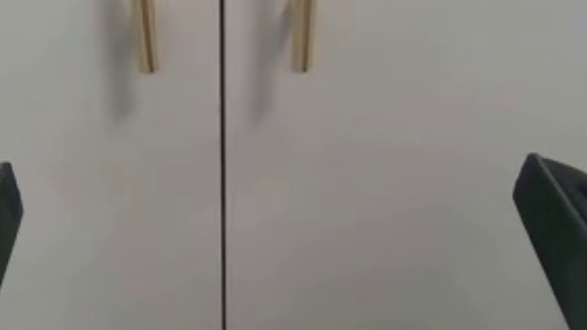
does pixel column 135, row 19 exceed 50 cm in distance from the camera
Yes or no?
no
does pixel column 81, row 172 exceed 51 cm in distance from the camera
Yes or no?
no
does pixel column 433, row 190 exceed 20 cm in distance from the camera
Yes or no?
yes
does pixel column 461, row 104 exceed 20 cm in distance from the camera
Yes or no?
yes
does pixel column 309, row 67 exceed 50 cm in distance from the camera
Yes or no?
no
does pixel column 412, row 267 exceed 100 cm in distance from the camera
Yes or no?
no
